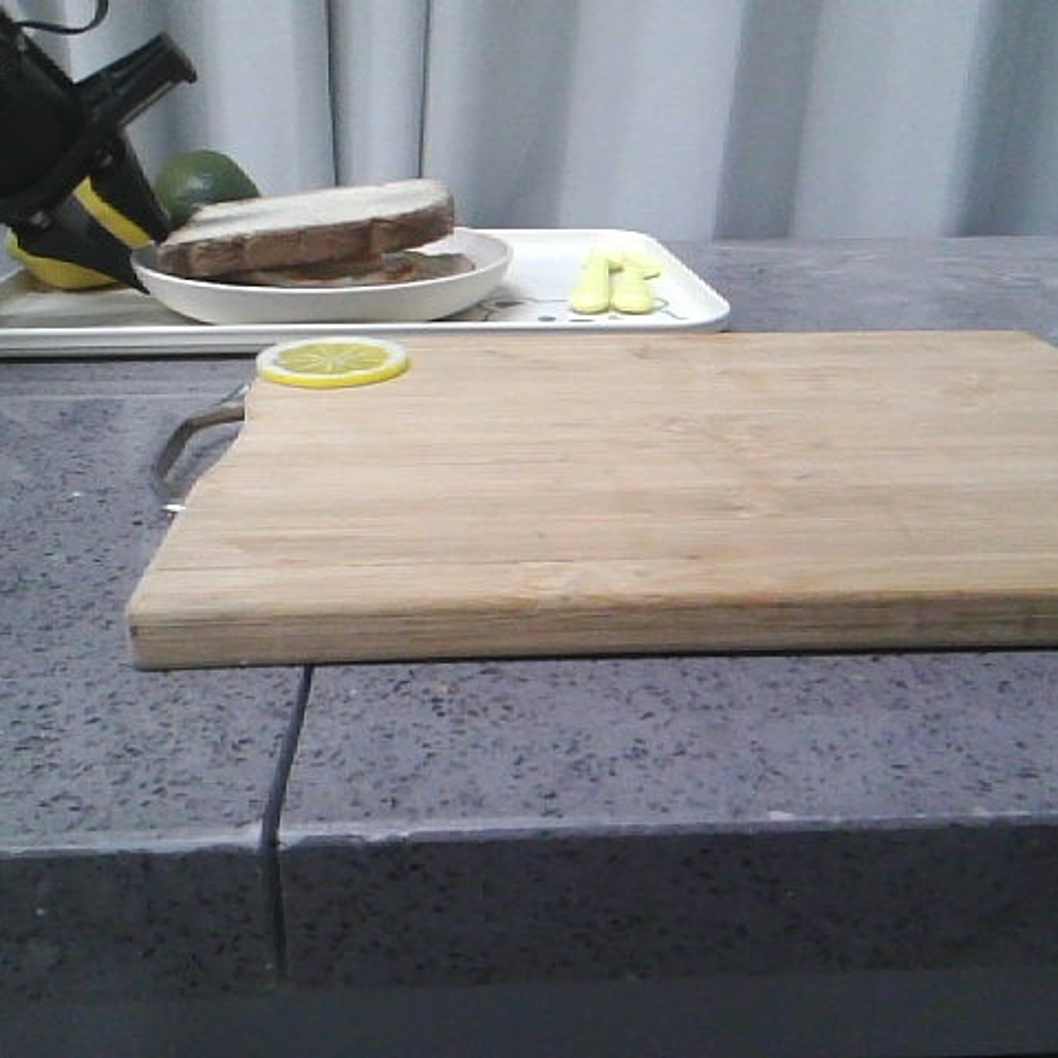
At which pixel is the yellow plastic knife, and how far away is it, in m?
(629, 298), 0.561 m
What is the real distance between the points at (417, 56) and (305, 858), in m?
0.669
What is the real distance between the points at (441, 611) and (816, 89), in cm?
73.4
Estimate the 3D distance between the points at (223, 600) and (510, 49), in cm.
64.4
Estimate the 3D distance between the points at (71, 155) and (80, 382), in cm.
10.2
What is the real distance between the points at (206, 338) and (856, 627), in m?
0.336
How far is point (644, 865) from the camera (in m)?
0.212
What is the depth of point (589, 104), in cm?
82.3
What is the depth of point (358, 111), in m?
0.763
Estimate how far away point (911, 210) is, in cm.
82.0
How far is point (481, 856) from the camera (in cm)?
20.9
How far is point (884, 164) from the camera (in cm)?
82.3
